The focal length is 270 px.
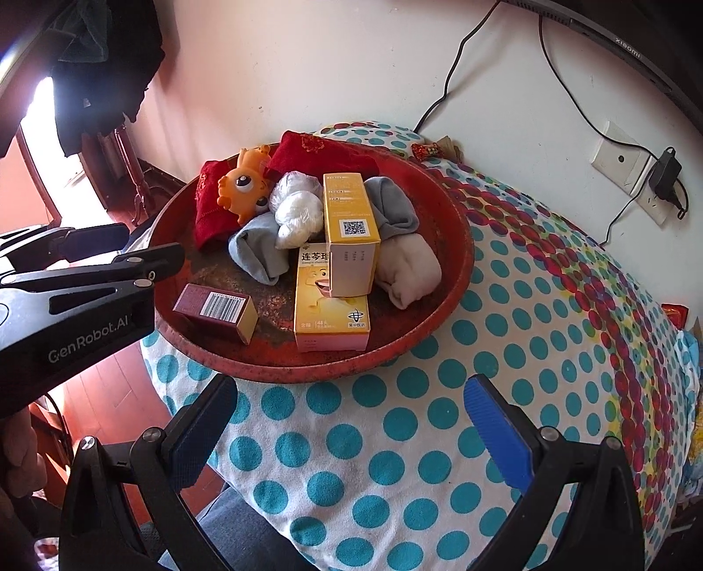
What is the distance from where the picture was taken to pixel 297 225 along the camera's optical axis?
19.7cm

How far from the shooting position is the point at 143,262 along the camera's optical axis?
0.318ft

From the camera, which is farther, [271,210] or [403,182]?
[403,182]

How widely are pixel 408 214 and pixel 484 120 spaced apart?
298 mm

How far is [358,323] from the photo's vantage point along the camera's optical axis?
0.179 m

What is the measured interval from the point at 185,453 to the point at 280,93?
0.706 metres

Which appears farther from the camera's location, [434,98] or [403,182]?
[434,98]

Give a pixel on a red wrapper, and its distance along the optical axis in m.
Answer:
(426,150), 0.371 m

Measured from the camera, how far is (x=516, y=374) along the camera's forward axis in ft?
0.634

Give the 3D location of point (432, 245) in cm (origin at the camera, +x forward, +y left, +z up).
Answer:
(26.9, -8.5, 5.5)

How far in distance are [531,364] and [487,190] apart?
277mm

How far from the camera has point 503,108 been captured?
0.287m

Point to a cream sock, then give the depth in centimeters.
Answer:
(408, 268), 19.5 centimeters

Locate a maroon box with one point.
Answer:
(215, 312)

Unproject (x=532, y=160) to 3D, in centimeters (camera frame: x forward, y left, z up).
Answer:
(31.6, -28.8, 21.8)

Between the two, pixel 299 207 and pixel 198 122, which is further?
pixel 198 122

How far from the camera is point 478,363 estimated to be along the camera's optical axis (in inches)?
7.84

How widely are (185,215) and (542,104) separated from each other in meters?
0.513

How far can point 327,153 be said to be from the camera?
0.754 ft

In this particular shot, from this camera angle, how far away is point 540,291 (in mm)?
246

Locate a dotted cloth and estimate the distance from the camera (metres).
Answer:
[395,439], 0.165 metres
